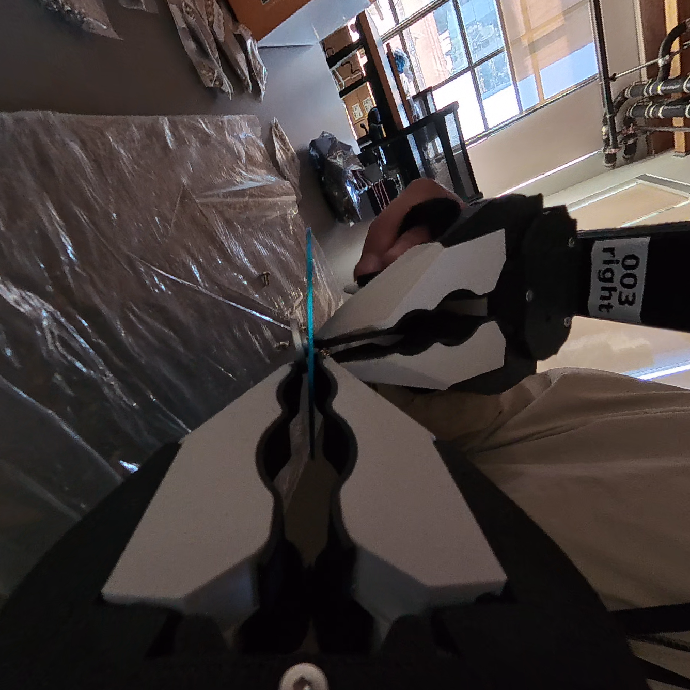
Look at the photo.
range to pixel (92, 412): 0.115 metres
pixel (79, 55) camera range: 0.168 metres
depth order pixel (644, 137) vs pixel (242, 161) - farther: pixel (644, 137)
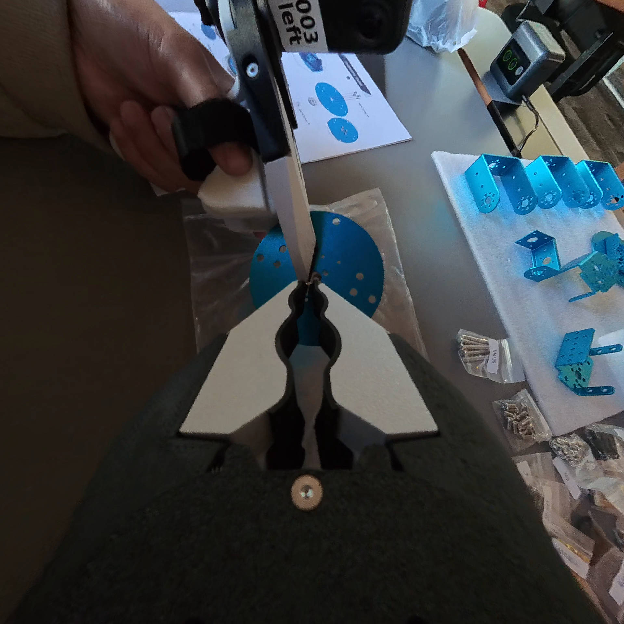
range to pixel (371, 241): 0.151 metres
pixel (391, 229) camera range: 0.245 metres
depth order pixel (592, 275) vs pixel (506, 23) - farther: pixel (506, 23)
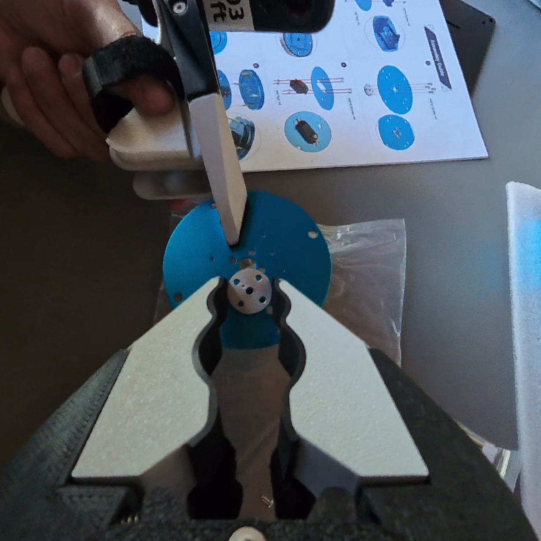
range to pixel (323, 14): 0.227 metres
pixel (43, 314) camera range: 0.205 metres
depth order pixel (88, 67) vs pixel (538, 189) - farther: pixel (538, 189)
